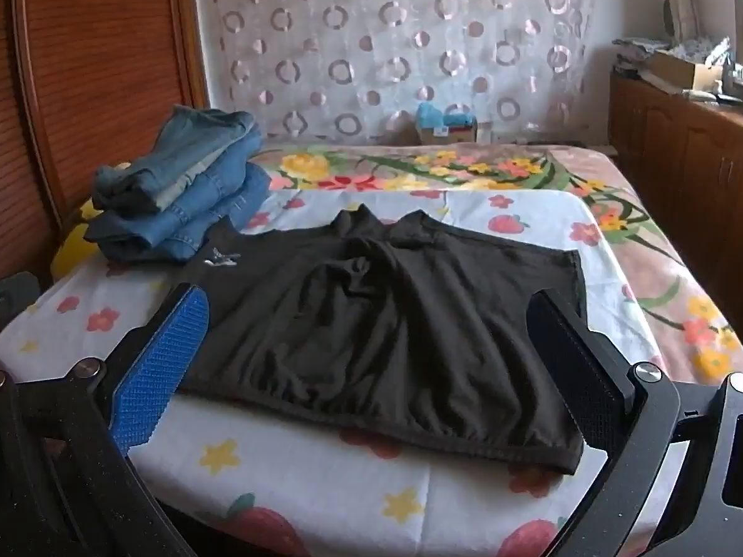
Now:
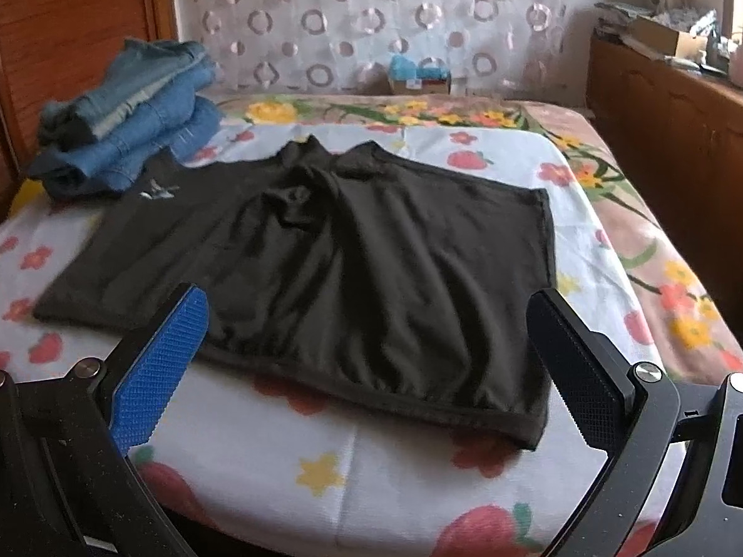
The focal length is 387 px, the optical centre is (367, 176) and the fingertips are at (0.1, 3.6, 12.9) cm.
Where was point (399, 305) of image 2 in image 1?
[459, 365]
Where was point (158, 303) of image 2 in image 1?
[242, 369]
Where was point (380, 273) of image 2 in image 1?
[441, 338]
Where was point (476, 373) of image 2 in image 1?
[525, 418]
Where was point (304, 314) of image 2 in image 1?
[379, 377]
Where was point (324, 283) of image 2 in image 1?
[393, 349]
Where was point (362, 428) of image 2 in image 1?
[435, 466]
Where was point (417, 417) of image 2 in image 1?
[479, 455]
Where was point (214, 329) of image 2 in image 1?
[298, 391]
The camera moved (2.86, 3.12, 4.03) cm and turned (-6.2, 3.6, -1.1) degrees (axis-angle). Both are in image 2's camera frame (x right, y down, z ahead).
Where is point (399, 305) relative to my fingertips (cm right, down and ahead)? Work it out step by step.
In image 1: (459, 365)
Lens distortion: too large to triangulate
Depth by eye ≈ 22.5 cm
Right of the camera ≈ 1.9 cm
Down from the camera ≈ 7.8 cm
From the fingertips = (right, down, depth) − fingertips = (1.9, 7.8, 22.5) − (0.1, 3.6, 12.9) = (1.8, 4.2, 9.6) cm
Between the fingers? no
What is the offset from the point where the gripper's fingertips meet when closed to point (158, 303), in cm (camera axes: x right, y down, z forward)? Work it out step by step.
In image 1: (242, 369)
Lens distortion: too large to triangulate
Depth by eye ≈ 22.9 cm
Right of the camera ≈ -14.5 cm
Down from the camera ≈ 8.8 cm
From the fingertips = (right, down, depth) − fingertips = (-14.5, 8.8, 22.9) − (0.1, 3.6, 12.9) = (-14.6, 5.2, 10.0) cm
Between the fingers? no
